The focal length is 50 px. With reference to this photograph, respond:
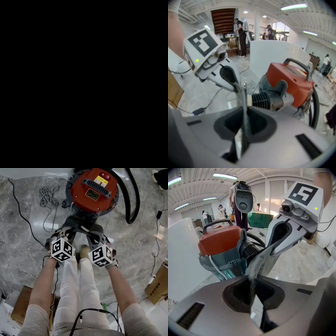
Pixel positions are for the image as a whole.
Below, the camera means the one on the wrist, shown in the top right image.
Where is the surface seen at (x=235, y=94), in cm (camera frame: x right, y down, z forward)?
(-20.6, 13.7, 57.7)

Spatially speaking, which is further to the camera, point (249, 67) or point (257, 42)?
point (249, 67)

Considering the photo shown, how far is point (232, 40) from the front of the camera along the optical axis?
4.954 feet

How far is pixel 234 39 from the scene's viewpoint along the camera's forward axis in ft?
5.01

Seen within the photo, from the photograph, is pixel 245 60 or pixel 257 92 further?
pixel 245 60

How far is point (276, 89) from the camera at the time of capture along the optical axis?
135 millimetres

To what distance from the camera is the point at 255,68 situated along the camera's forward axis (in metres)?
0.88

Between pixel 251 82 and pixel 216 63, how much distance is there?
665 millimetres

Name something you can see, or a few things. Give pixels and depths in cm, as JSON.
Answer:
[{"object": "vacuum", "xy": [289, 82], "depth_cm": 12.3}]

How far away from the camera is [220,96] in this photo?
54.3cm

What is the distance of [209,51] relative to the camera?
0.231ft

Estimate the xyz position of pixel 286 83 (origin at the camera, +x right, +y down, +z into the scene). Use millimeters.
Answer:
(79, 0, 101)

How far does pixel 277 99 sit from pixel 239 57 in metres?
2.22

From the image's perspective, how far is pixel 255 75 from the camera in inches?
35.50

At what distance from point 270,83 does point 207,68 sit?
7.98 inches

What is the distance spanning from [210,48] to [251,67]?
3.177ft

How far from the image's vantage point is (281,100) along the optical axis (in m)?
0.13

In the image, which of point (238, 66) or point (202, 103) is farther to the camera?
point (238, 66)
